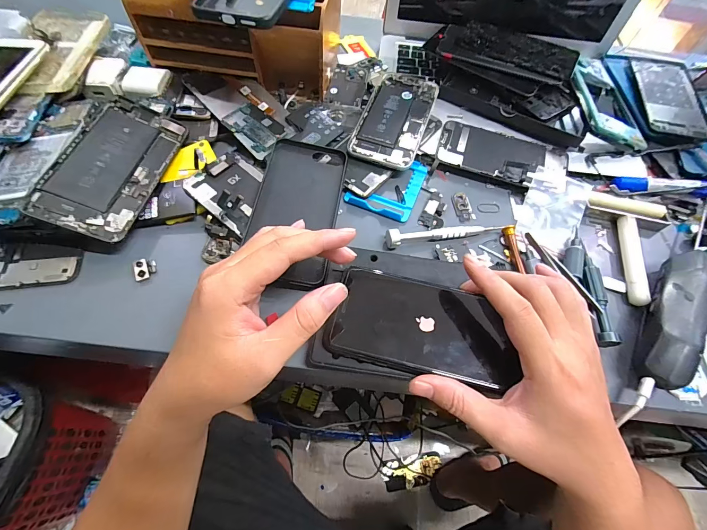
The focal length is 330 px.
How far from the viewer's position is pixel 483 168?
14.48 inches

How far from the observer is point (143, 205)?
1.015ft

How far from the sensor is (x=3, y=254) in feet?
0.956

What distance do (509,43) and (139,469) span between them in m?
0.581

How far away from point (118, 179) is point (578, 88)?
514mm

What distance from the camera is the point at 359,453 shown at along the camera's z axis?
85.6 cm

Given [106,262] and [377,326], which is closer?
[377,326]

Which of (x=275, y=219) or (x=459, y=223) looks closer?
(x=275, y=219)

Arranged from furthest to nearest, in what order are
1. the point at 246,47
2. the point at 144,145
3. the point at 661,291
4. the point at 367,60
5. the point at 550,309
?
the point at 367,60, the point at 246,47, the point at 144,145, the point at 661,291, the point at 550,309

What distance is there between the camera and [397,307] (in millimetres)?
270

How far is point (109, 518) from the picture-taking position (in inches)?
8.59

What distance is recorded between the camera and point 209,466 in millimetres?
414

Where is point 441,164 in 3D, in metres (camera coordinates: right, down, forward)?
(0.099, -0.114, 0.370)

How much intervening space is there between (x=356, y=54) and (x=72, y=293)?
448mm

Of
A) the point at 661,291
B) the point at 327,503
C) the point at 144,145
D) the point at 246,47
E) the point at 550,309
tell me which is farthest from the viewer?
the point at 327,503

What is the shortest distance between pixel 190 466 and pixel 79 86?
1.342 ft

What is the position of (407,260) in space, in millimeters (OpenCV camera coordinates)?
(51, -4, 305)

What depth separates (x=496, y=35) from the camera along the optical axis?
0.433 m

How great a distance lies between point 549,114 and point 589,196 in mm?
112

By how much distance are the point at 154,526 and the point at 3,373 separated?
0.600 m

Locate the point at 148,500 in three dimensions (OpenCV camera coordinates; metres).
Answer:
(-0.140, 0.161, 0.225)

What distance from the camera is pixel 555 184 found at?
1.174 ft

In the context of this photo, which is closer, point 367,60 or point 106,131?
point 106,131
